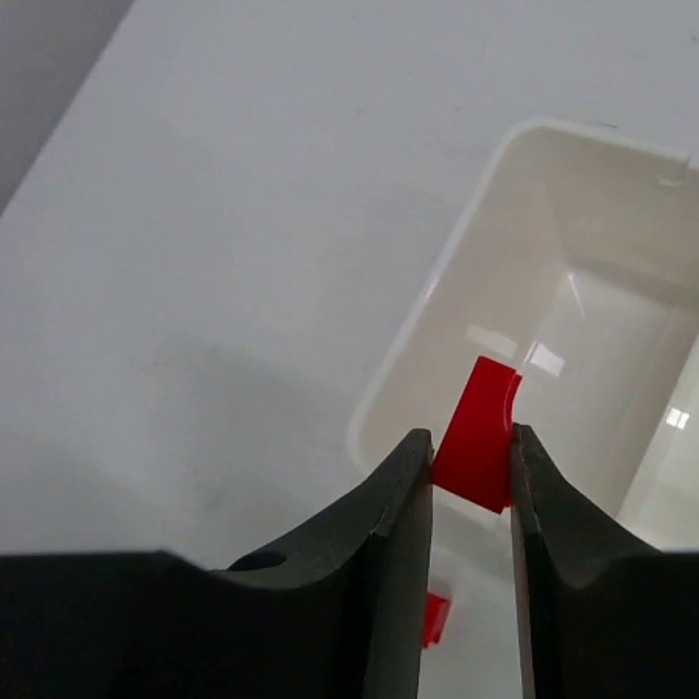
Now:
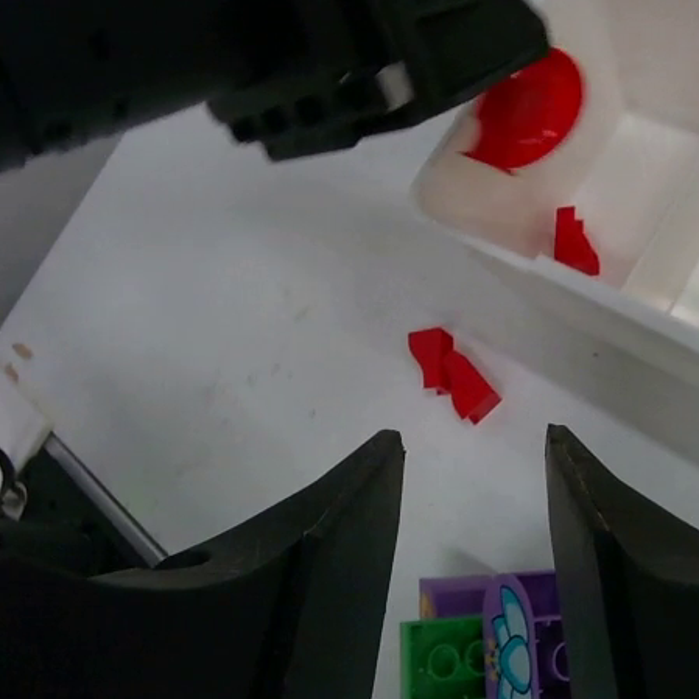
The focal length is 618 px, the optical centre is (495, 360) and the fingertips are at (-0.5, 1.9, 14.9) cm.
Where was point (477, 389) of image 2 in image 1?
[430, 604]
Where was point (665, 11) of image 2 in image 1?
[618, 194]
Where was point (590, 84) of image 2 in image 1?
[529, 246]
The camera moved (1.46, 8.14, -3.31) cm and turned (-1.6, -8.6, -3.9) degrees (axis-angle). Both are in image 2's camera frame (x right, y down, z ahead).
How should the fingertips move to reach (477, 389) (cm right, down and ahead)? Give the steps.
In image 1: (430, 604)
Lens distortion: small
Corrected for the turn = (430, 604) rotated by (1.6, 8.6, 3.9) degrees = (508, 581)
Parallax in y = 581 - 389 = 192 px
Pixels from centre = 581 - 360 = 221 px
Depth = (focal length * move down - pixels from centre * move ahead) / parallax = (618 * 8.14 - 221 * (-3.31)) / 192 = (5030.52 - (-731.51)) / 192 = 5762.03 / 192 = 30.0 cm
Right of the camera = (x - centre x) * depth / focal length = (477 - 495) * 30.0 / 618 = -0.9 cm
Down from the camera = (y - centre y) * depth / focal length = (389 - 360) * 30.0 / 618 = 1.4 cm
From the fingertips = (right, down, depth) - fingertips = (-0.9, 1.4, 30.0) - (-0.5, 1.9, 14.9) = (-0.4, -0.5, 15.1) cm
Is that point where the fingertips would close? no
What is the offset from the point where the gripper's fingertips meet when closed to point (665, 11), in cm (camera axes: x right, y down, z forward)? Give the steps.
In image 1: (618, 194)
Lens distortion: small
Corrected for the turn = (618, 194) rotated by (1.6, 8.6, 3.9) degrees = (732, 180)
Parallax in y = 180 - 11 = 169 px
Pixels from centre = 180 - 360 = -180 px
Depth = (focal length * move down - pixels from centre * move ahead) / parallax = (618 * 8.14 - (-180) * (-3.31)) / 169 = (5030.52 - 595.8) / 169 = 4434.72 / 169 = 26.2 cm
Right of the camera ~ 7.3 cm
Down from the camera ~ -15.0 cm
From the fingertips = (right, down, depth) - fingertips = (7.3, -15.0, 26.2) - (-0.5, 1.9, 14.9) = (7.8, -16.9, 11.3) cm
Is that point where the fingertips would close? no
